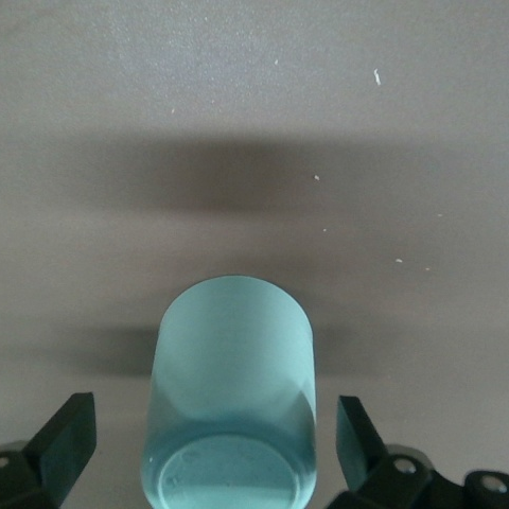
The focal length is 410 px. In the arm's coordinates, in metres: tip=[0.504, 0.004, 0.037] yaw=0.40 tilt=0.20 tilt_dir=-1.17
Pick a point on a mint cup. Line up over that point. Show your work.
Mint cup: pixel (231, 428)
Going straight down, the gripper lands at: (220, 405)
Gap right in the image ≈ 0.006 m
Gap up in the image ≈ 0.025 m (as if seen from straight overhead; perspective puts the point's pixel below the landing spot)
Image right, in the arm's axes = (cos(yaw), sin(yaw)) = (cos(0.40), sin(0.40)) = (0.921, 0.389)
Image up, in the arm's axes = (-sin(yaw), cos(yaw)) = (-0.389, 0.921)
Move = gap right * image right + gap up * image up = 0.006 * (0.921, 0.389) + 0.025 * (-0.389, 0.921) = (-0.004, 0.025) m
Target = tip + move = (0.504, 0.004) + (-0.004, 0.025) = (0.500, 0.029) m
Distance to move = sqrt((-0.004)^2 + 0.025^2) = 0.025 m
Lined up before the move (within 0.02 m)? 0.025 >= 0.02, so no
